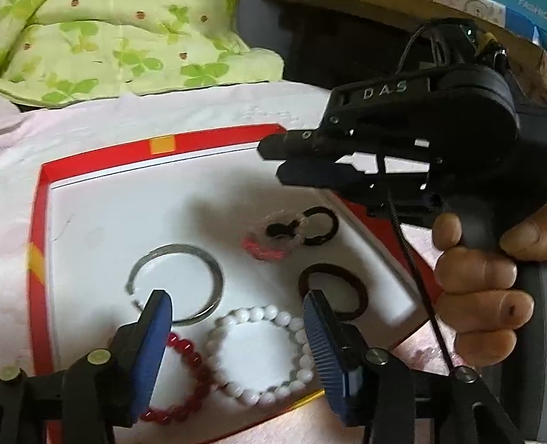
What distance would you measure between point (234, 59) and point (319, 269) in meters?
0.523

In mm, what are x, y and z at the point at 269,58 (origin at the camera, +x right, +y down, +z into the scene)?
(0, -355, 614)

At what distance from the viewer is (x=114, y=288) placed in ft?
0.615

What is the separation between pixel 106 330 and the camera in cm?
16.4

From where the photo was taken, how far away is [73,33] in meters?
0.483

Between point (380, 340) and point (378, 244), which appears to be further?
point (378, 244)

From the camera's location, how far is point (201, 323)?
0.183 metres

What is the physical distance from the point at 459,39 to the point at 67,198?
0.323 meters

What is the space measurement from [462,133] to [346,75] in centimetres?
97.4

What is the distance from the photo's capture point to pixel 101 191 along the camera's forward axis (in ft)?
0.838

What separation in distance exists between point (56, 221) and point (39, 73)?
0.476 meters

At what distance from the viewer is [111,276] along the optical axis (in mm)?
194

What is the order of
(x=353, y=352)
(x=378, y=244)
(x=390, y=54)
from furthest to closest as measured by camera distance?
(x=390, y=54) → (x=378, y=244) → (x=353, y=352)

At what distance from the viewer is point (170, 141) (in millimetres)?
303

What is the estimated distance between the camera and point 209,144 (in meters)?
0.328

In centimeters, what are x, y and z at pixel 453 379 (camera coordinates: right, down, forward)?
(5.0, 4.2, 6.7)

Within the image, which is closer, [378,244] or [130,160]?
[378,244]

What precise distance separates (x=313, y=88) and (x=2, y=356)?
665mm

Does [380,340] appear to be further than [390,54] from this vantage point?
No

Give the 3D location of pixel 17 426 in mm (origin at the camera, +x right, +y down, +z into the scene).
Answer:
(-55, 47, 40)

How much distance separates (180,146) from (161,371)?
0.231 m

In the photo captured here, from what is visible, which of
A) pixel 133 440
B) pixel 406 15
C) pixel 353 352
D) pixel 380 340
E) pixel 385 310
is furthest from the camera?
pixel 406 15

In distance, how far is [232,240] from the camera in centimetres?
24.1
